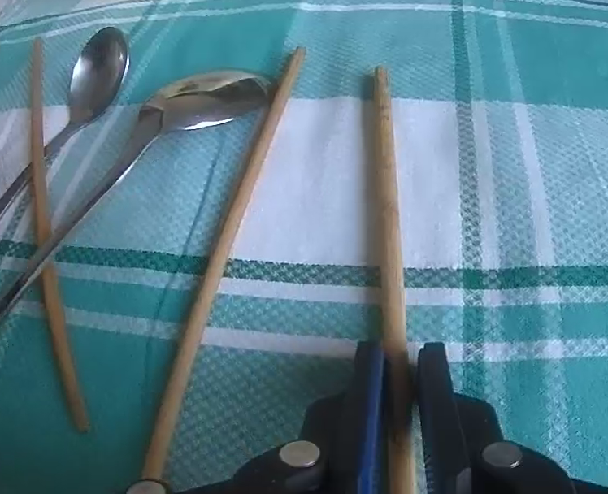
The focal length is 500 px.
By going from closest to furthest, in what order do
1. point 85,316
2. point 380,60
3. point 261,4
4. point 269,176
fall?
point 85,316
point 269,176
point 380,60
point 261,4

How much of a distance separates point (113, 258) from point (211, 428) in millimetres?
67

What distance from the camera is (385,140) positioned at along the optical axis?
16.8 cm

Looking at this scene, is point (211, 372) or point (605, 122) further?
point (605, 122)

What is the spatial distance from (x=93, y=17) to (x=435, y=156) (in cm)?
22.9

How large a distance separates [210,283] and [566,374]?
0.10 metres

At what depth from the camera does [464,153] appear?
162 mm

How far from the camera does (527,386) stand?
0.12 meters

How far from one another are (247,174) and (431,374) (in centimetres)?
9.5

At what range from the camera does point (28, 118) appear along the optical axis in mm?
214

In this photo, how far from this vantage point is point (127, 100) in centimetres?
20.8

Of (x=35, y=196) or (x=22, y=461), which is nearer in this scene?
(x=22, y=461)

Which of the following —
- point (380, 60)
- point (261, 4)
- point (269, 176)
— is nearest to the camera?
point (269, 176)

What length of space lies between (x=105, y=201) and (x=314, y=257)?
84mm

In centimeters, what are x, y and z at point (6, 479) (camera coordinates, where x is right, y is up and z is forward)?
(-9.3, -6.9, 11.9)

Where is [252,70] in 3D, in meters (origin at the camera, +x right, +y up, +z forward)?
(-0.024, 0.075, 0.205)

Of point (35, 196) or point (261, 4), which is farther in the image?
point (261, 4)

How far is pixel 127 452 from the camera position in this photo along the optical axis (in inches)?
4.78

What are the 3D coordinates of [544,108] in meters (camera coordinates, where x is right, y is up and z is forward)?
(0.090, 0.053, 0.170)

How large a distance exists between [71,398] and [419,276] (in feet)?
0.35

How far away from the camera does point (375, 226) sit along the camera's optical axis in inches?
5.95

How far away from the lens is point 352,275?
0.14 meters

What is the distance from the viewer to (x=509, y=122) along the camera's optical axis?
0.550ft
